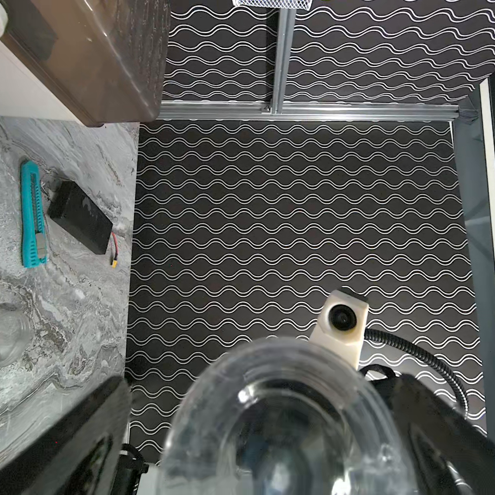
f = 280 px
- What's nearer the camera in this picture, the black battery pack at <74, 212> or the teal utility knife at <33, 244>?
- The teal utility knife.
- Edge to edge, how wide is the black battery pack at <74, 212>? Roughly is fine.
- 6cm.
